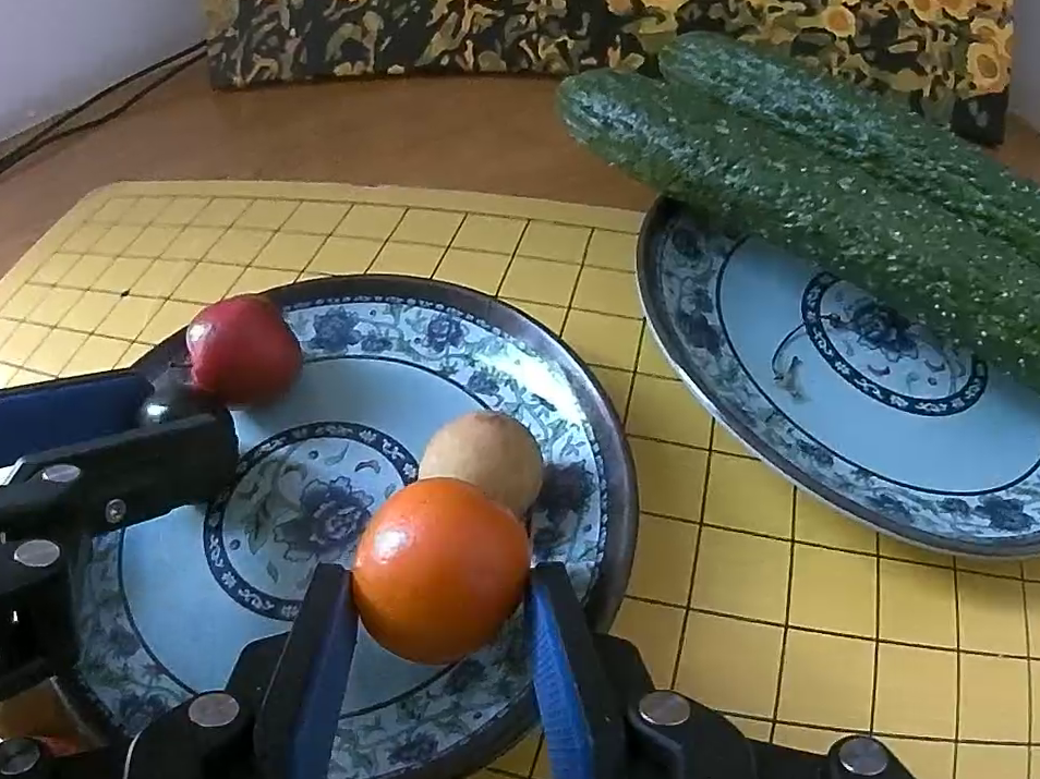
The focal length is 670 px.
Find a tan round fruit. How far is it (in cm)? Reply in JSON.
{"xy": [482, 461], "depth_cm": 13.6}
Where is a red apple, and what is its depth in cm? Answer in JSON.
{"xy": [244, 350], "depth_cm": 16.3}
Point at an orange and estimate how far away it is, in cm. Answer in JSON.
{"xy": [440, 570], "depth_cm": 10.8}
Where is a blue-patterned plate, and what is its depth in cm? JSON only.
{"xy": [553, 377], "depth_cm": 16.7}
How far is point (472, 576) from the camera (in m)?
0.11
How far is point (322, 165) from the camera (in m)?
0.29
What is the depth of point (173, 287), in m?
0.23
